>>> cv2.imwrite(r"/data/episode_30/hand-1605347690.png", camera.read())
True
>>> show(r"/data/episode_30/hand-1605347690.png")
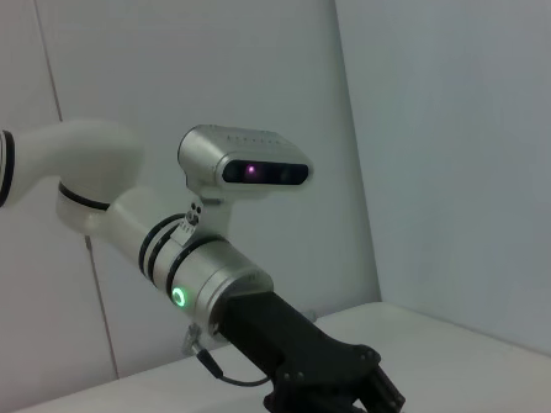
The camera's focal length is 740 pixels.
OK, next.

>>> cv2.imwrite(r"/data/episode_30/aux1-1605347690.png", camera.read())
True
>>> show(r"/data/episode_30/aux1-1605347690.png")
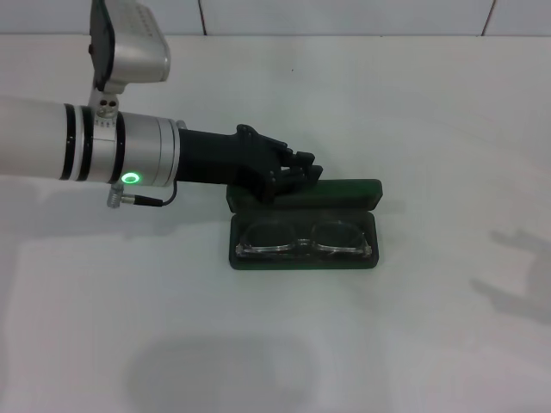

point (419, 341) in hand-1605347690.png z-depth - 35 in.
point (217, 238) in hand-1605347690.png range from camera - 22 in.
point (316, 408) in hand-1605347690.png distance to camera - 18 in.
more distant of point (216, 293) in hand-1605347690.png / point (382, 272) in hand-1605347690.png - Point (382, 272) in hand-1605347690.png.
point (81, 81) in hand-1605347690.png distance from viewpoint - 35 in.
